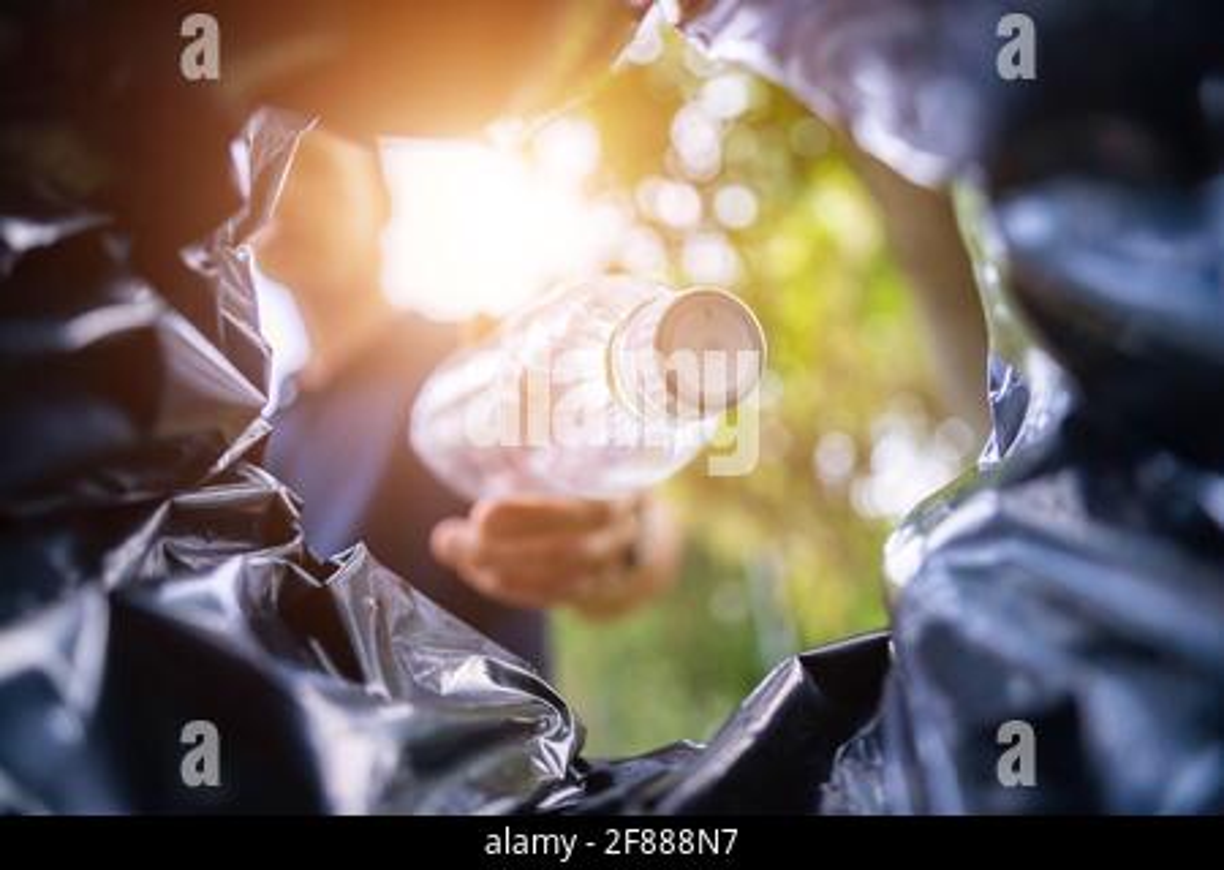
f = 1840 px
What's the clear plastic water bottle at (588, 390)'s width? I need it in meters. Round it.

Approximately 0.06 m.

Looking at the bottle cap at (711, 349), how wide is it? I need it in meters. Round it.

That'd be about 0.03 m.

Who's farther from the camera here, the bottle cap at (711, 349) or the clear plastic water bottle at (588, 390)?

I think the clear plastic water bottle.

